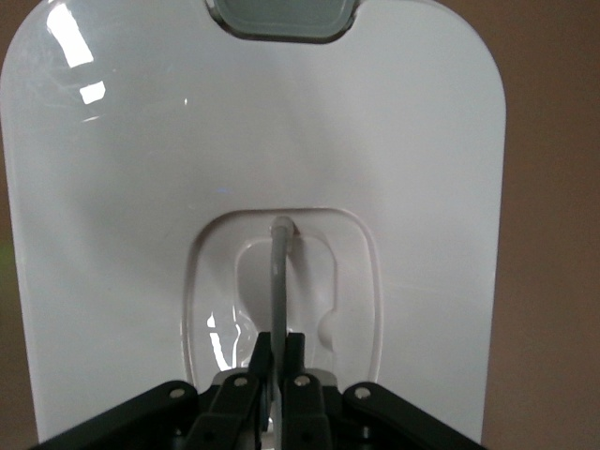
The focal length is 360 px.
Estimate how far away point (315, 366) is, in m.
0.186
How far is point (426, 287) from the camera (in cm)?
18.6
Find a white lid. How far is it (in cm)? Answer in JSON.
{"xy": [142, 187], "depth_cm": 16.0}
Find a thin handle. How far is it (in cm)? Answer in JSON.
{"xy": [278, 272], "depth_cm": 16.2}
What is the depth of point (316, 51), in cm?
15.9
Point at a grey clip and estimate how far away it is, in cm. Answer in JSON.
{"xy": [282, 19], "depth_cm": 15.3}
